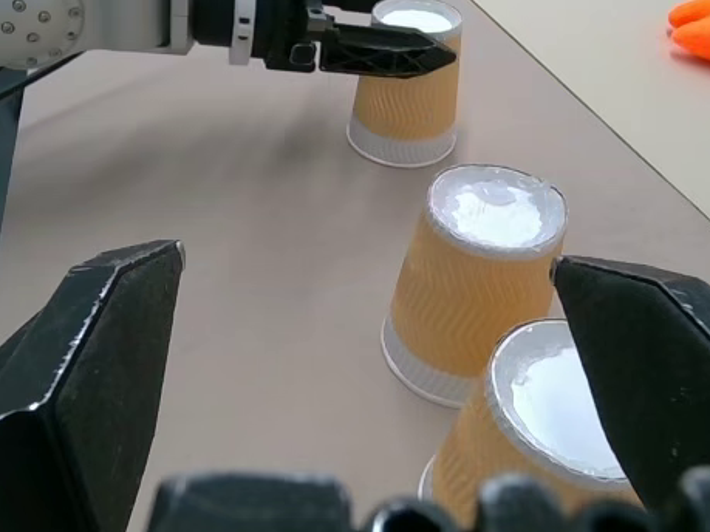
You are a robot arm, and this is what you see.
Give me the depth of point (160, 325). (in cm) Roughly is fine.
9 centimetres
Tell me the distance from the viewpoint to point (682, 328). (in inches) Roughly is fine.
3 inches
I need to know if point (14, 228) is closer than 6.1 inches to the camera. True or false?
false
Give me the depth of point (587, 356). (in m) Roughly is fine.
0.10 metres
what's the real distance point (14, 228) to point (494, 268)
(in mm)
261 millimetres
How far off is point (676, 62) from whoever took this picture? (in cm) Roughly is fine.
52 centimetres
